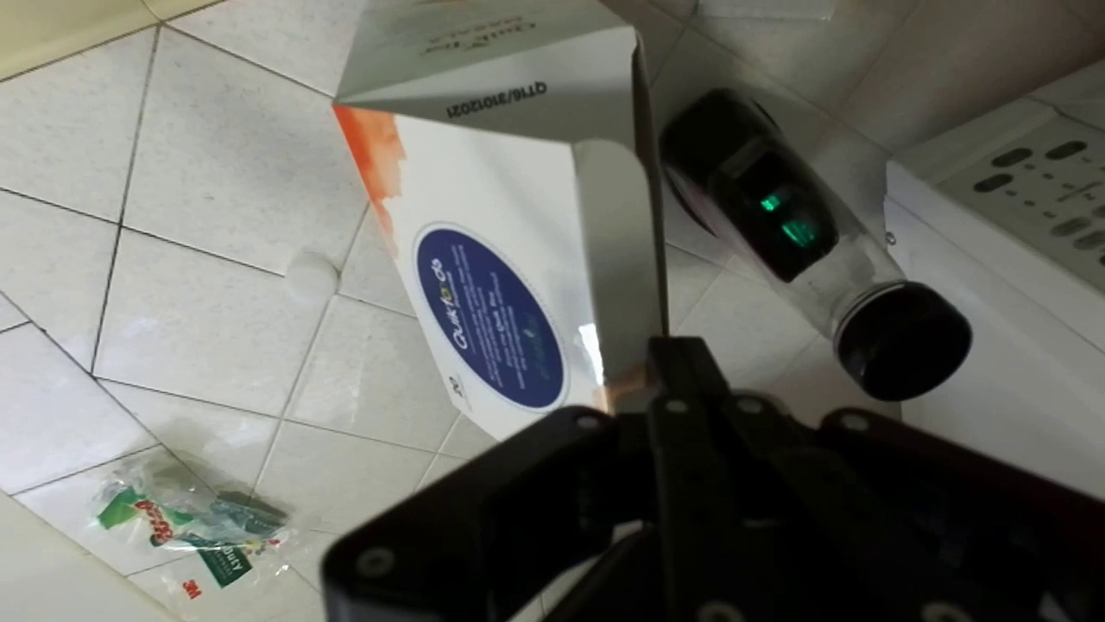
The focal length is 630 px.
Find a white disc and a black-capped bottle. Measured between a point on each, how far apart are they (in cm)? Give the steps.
White disc: at (312, 276), depth ≈ 36.3 cm
Black-capped bottle: at (790, 228), depth ≈ 26.6 cm
Difference in the image plane ≈ 23.9 cm
Depth difference = 36.3 - 26.6 = 9.7 cm
Straight-line distance = sqrt(difference in the image plane^2 + depth difference^2) = sqrt(23.9^2 + 9.7^2) = 25.8 cm
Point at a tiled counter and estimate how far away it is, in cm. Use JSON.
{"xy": [207, 320], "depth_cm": 36.8}
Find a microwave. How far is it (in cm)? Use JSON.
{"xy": [1018, 276], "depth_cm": 29.2}
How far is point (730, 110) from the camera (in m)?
0.304
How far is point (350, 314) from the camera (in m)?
0.384
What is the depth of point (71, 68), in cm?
28.1
